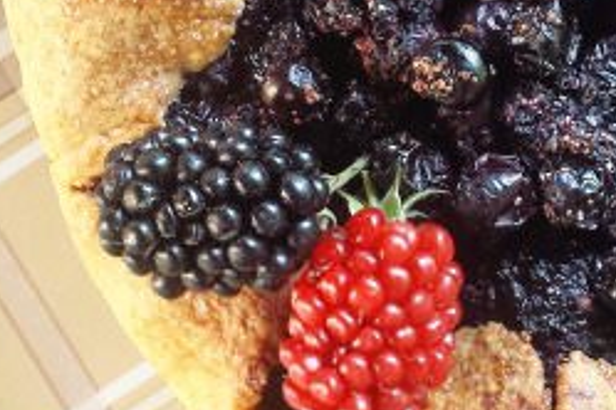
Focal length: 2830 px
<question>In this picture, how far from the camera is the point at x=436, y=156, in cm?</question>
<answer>The depth is 33.1 cm.</answer>
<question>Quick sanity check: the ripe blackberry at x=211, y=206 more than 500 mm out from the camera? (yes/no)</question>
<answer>No</answer>
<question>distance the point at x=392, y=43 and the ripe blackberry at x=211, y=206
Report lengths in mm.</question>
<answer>Just about 31 mm.</answer>
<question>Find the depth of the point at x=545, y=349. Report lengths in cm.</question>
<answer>Around 33.3 cm.</answer>
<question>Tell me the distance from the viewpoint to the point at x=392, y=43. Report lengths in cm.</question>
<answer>It's 32.8 cm away.</answer>
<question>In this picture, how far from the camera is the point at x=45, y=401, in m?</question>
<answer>0.416 m from the camera.</answer>
